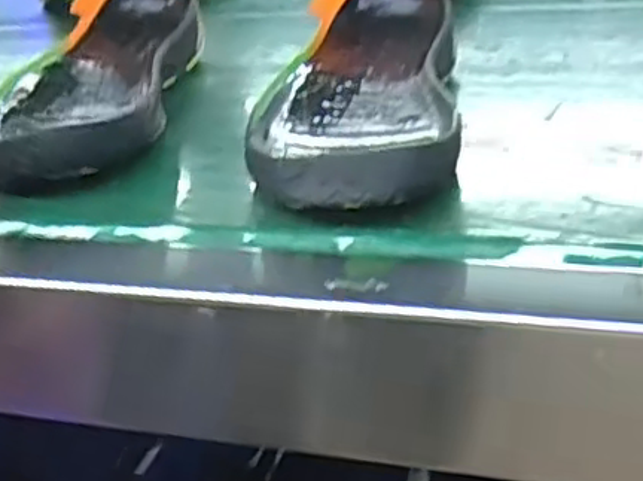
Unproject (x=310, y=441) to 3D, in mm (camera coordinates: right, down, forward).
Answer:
(-11, 190, 835)

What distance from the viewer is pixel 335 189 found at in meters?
0.35

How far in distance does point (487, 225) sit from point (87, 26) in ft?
1.24

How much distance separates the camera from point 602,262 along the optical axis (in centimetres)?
33.1

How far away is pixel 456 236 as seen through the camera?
14.01 inches

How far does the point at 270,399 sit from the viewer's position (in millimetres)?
1071

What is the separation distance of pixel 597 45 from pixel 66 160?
12.89 inches

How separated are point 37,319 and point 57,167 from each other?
0.56 m

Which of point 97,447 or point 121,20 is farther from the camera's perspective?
point 97,447

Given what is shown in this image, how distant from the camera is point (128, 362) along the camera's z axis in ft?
3.44

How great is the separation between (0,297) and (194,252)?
1.689 feet

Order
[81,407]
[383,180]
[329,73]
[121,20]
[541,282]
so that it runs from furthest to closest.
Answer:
[81,407] → [121,20] → [329,73] → [541,282] → [383,180]

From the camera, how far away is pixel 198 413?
1057 millimetres

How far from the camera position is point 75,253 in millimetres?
482

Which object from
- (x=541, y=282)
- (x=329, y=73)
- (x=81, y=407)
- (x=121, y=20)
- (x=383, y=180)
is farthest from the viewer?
(x=81, y=407)

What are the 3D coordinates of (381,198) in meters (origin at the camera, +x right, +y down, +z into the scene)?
(0.024, -0.017, 0.357)

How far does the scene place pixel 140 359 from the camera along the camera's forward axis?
3.454 feet

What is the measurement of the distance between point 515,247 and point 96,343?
76.0 centimetres

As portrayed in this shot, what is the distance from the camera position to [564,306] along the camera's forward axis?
1.341ft

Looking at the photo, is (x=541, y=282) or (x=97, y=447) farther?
(x=97, y=447)

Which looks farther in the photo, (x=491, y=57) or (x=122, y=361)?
(x=122, y=361)

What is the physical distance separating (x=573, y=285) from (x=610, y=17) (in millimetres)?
268

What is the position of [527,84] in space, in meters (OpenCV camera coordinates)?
(0.119, -0.090, 0.513)
